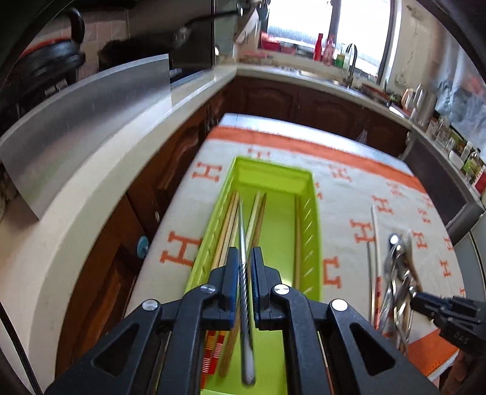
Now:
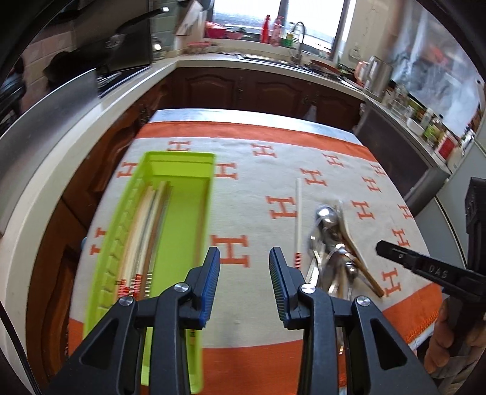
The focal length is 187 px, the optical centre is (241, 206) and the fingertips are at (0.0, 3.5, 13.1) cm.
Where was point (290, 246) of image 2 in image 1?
[372, 270]
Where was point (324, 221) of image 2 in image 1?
[396, 249]
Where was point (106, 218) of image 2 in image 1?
[181, 221]
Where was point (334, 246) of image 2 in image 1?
[404, 272]
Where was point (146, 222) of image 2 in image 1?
[238, 233]
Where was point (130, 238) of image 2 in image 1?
[221, 249]
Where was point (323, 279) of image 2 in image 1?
[398, 301]
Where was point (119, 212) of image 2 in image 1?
[214, 218]
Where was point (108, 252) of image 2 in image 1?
[201, 265]
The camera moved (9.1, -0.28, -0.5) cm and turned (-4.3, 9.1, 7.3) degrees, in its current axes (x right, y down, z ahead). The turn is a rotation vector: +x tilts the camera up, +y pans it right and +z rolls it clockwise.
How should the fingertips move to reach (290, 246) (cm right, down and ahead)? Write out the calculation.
Match in image 1: (372, 270)
Lens distortion: too large to triangulate
Depth by eye ≈ 24.3 cm
Right of the camera ≈ 6.5 cm
Down from the camera ≈ 5.5 cm
Offset = (right, down, depth) - fingertips = (6.5, 5.5, 24.3) - (0.0, 3.5, 13.1) = (6.5, 2.0, 11.2) cm
Between the fingers? no
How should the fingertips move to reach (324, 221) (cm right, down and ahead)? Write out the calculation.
Match in image 1: (396, 249)
Lens distortion: too large to triangulate
Depth by eye ≈ 26.3 cm
Right of the camera ≈ 12.5 cm
Down from the camera ≈ 2.4 cm
Offset = (right, down, depth) - fingertips = (12.5, 2.4, 26.3) - (0.0, 3.5, 13.1) = (12.5, -1.1, 13.2) cm
Between the fingers? no
